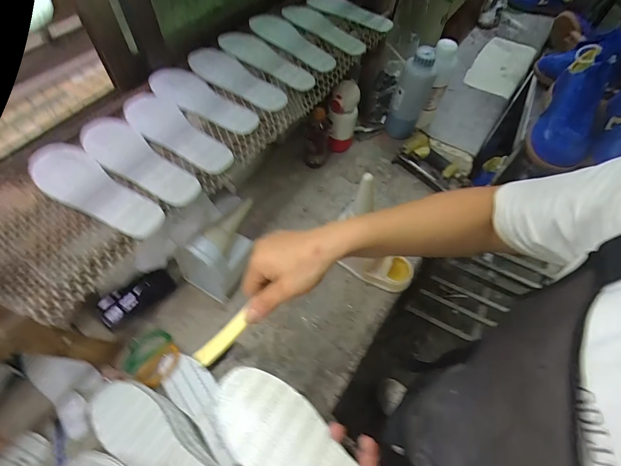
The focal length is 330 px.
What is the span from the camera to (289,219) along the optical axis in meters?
0.84

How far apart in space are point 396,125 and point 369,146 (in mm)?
112

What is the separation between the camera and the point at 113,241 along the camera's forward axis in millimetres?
438

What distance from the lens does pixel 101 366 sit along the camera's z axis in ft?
2.07

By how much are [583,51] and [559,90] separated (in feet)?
0.27

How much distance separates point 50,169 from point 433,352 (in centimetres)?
135.5

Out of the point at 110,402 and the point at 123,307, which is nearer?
the point at 110,402

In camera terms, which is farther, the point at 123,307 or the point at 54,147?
the point at 123,307

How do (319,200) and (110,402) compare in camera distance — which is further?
(319,200)

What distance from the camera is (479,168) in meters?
1.02

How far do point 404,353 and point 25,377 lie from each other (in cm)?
116.1

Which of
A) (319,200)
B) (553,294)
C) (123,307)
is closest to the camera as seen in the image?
(553,294)

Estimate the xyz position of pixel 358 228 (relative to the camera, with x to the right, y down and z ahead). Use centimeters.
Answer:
(5.3, -0.5, 36.4)

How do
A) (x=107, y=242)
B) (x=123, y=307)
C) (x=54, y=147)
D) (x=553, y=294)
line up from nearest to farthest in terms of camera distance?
(x=553, y=294), (x=107, y=242), (x=54, y=147), (x=123, y=307)

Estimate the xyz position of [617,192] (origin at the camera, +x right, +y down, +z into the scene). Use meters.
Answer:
(0.232, -0.030, 0.249)

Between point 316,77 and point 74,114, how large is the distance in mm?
500

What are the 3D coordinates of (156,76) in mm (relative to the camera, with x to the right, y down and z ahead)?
(-280, -284, 598)

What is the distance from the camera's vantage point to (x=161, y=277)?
737mm

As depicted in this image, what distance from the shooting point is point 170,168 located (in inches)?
19.73

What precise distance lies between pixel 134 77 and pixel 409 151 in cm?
70.0

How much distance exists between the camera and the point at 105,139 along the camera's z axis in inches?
20.40

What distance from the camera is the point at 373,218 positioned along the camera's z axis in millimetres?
371

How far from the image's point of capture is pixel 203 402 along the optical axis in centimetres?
61.6
